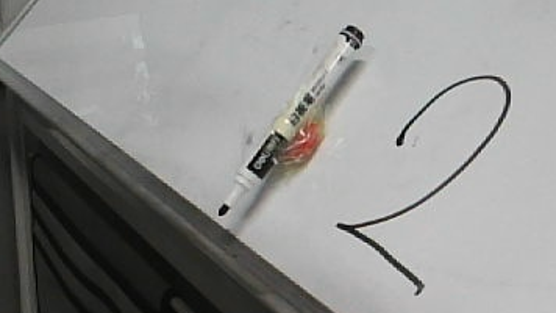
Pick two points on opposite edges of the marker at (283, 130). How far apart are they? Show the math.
True size ≈ 13.6 cm
Endpoints: (222, 215), (357, 29)
Size in the image = √((357 − 222)² + (215 − 29)²) = 230 px
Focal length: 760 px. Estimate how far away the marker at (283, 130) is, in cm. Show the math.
Depth = focal length × true size ÷ size in the image = 760 × 13.6 ÷ 230 = 44.9 cm
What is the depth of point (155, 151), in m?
0.568
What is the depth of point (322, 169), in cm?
44.2
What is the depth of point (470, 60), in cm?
41.5
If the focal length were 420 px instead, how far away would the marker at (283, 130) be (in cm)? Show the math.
Depth = focal length × true size ÷ size in the image = 420 × 13.6 ÷ 230 = 24.8 cm
